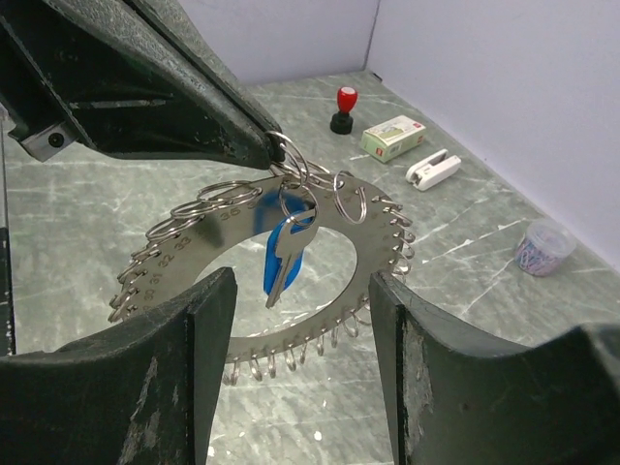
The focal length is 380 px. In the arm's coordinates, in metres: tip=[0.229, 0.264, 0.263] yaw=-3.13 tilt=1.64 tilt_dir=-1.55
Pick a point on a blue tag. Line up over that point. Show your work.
Blue tag: pixel (272, 262)
Where the gripper would land: (278, 447)
Gap right in the image: about -0.015 m
Gap up in the image: about 0.013 m
Image right, in the arm's axes = (cos(yaw), sin(yaw)) = (cos(-3.13), sin(-3.13)) = (-1.000, -0.012)
Image up, in the arm's axes = (-sin(yaw), cos(yaw)) = (0.012, -1.000)
Move = gap right * image right + gap up * image up = -0.015 * (-1.000, -0.012) + 0.013 * (0.012, -1.000) = (0.015, -0.013) m
New position = tip + move = (0.229, 0.264) + (0.015, -0.013) = (0.244, 0.251) m
Distance to move = sqrt(0.015^2 + (-0.013)^2) = 0.01985 m
Lined up already (within 0.02 m)? 0.01985 < 0.02, so yes
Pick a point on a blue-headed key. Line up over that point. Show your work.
Blue-headed key: pixel (287, 241)
Where the gripper would land: (278, 447)
Gap right in the image: about -0.010 m (measured parallel to the ground, though from here the point appears right of the landing spot)
Gap up in the image: about 0.016 m
Image right, in the arm's axes = (cos(yaw), sin(yaw)) = (cos(-3.13), sin(-3.13)) = (-1.000, -0.012)
Image up, in the arm's axes = (-sin(yaw), cos(yaw)) = (0.012, -1.000)
Move = gap right * image right + gap up * image up = -0.010 * (-1.000, -0.012) + 0.016 * (0.012, -1.000) = (0.010, -0.016) m
New position = tip + move = (0.229, 0.264) + (0.010, -0.016) = (0.239, 0.248) m
Distance to move = sqrt(0.010^2 + (-0.016)^2) = 0.019 m
Lined up already (within 0.02 m)? 0.019 < 0.02, so yes
